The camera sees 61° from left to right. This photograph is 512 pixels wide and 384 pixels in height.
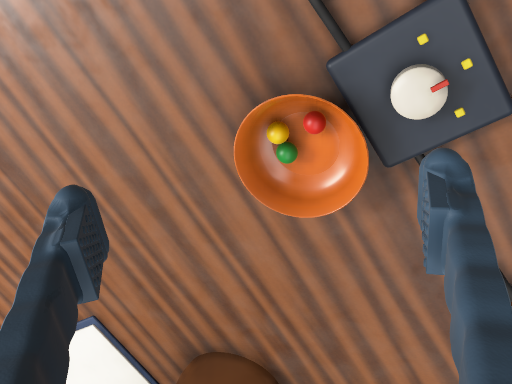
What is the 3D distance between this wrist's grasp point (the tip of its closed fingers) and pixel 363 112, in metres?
0.392

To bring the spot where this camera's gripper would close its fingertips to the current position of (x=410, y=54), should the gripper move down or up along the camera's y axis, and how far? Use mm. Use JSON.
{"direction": "up", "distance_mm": 156}

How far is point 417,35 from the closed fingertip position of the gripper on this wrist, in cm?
38.7

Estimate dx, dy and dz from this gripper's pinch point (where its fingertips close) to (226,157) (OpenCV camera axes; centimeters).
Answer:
(-4.3, -5.4, 46.0)

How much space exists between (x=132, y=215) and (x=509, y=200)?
22.20 inches

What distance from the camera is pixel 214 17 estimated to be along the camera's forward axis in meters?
0.540

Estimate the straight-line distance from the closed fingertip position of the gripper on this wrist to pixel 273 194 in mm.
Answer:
429

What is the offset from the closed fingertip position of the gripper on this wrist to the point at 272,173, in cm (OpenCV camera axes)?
(2.3, -3.0, 43.5)

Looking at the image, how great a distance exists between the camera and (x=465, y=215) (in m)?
0.130

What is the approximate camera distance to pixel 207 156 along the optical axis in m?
0.644

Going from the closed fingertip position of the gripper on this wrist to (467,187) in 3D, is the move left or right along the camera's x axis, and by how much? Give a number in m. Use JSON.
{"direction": "right", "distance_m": 0.070}

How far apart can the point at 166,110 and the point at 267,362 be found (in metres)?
0.518

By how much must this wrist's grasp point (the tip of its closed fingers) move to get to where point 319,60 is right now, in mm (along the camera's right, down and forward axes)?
(77, -164, 356)

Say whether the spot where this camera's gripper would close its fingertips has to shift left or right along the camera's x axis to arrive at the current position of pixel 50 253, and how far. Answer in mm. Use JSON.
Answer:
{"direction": "left", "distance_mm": 65}

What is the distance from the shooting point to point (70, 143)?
27.54 inches

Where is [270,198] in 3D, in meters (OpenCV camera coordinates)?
(0.020, 0.009, 0.600)

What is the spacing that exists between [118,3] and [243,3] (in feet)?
0.549

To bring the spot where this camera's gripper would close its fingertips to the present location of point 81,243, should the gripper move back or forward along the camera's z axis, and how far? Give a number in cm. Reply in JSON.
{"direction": "back", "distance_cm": 3.3}

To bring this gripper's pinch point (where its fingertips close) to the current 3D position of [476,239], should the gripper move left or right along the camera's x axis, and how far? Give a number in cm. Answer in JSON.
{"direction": "right", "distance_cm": 5.9}

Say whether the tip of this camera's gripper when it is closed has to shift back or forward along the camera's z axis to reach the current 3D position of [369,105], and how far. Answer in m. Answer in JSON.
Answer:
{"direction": "forward", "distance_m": 0.350}
